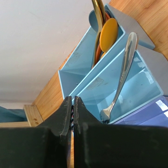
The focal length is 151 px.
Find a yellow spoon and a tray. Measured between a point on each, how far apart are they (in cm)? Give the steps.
Yellow spoon: at (108, 30), depth ≈ 19.0 cm
Tray: at (81, 72), depth ≈ 35.4 cm
Gap across the image ≈ 4.9 cm
Depth gap = 35.4 - 19.0 = 16.4 cm
Distance = √(gap across the image² + depth gap²) = √(4.9² + 16.4²) = 17.1 cm
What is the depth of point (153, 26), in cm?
23.5
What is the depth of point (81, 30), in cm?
38.0
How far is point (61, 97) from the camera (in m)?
0.473
